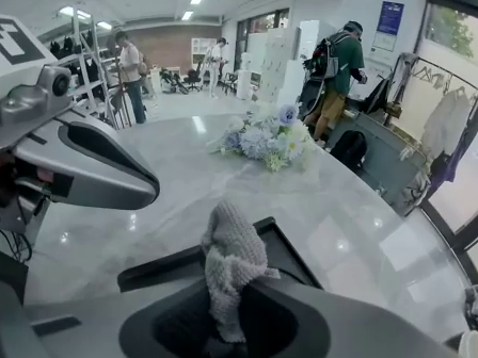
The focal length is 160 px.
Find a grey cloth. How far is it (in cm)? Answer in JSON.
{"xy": [233, 245], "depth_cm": 9.5}
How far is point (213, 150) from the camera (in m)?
0.36
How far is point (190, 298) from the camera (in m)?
0.07
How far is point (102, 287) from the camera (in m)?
0.15
